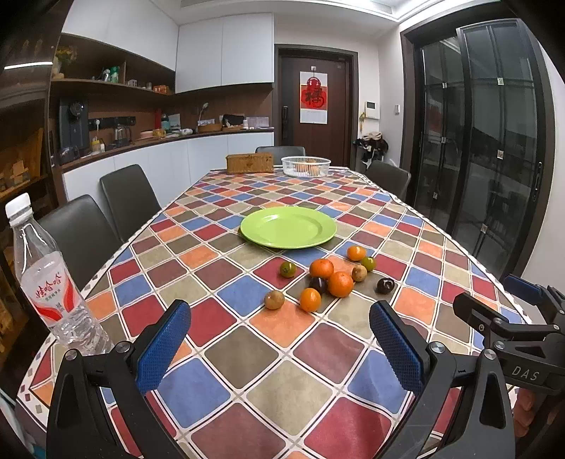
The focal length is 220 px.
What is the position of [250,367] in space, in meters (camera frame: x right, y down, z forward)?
(-0.033, 0.142, 0.213)

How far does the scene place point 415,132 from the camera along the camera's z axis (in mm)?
1581

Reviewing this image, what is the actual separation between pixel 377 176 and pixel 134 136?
200.8 cm

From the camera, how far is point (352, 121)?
2171mm

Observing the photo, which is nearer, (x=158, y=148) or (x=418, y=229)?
(x=418, y=229)

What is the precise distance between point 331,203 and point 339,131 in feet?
7.028

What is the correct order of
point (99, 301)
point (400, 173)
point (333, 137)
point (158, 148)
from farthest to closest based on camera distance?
point (333, 137), point (158, 148), point (400, 173), point (99, 301)

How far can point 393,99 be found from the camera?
66.76 inches

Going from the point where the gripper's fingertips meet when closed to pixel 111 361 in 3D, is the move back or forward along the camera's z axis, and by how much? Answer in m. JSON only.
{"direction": "back", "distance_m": 0.079}

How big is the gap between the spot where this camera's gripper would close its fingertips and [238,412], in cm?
14.5

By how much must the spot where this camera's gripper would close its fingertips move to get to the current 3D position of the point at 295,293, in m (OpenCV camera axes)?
(0.023, 0.046, 0.193)

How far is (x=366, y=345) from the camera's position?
233mm

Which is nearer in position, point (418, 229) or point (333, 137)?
point (418, 229)

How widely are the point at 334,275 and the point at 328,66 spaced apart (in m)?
2.740

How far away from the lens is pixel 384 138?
81.17 inches

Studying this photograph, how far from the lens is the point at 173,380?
0.185 m

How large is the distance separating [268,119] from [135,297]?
226.0cm

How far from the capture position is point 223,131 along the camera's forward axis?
194.3 centimetres

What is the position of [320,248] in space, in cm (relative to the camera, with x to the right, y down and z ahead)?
(8.2, 1.7, 43.7)

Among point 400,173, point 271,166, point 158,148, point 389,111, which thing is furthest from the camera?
point 389,111

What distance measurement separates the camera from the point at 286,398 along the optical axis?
0.179 m

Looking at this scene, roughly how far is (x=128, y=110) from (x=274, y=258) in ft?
6.650

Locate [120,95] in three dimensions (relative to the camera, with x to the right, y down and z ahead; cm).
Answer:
(-133.2, -120.4, 113.3)

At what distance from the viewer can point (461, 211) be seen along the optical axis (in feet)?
3.857

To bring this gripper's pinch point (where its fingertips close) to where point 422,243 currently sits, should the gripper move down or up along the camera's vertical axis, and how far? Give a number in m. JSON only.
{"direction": "up", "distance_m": 0.026}

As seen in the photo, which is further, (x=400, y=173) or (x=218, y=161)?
(x=218, y=161)

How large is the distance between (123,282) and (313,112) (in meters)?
2.586
